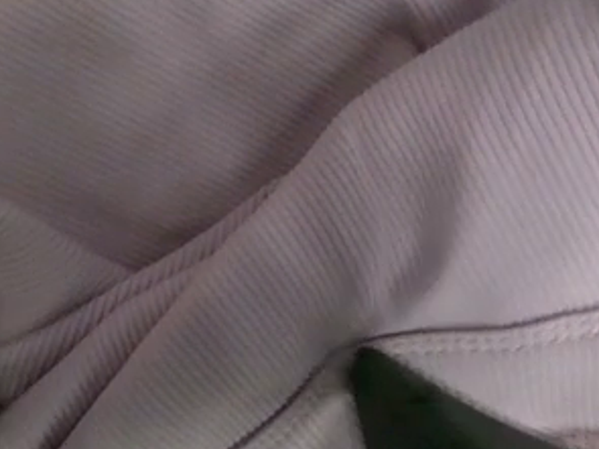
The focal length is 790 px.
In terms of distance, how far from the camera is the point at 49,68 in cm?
13.0

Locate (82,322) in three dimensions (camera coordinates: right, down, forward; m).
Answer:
(-0.037, 0.016, 0.130)

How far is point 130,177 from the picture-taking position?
0.137m

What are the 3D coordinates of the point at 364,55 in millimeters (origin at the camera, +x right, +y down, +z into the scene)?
(11, -29, 142)

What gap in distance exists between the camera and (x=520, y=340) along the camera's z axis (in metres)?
0.134

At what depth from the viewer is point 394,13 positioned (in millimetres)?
140

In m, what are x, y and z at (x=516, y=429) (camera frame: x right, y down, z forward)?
(0.028, 0.027, 0.109)

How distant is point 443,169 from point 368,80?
27 mm

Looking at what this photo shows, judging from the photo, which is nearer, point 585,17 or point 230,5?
point 585,17

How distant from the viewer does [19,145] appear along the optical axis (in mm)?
128

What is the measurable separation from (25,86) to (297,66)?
47 mm

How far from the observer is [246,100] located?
0.141m

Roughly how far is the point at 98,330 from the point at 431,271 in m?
0.054

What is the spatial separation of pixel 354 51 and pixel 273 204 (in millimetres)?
33

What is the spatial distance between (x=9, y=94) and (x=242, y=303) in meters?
0.052

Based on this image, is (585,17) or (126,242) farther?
(126,242)

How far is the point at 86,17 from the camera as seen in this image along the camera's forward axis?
132mm

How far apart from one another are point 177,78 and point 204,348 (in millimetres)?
47

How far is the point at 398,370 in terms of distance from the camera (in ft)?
0.435

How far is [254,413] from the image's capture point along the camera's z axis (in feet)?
0.437
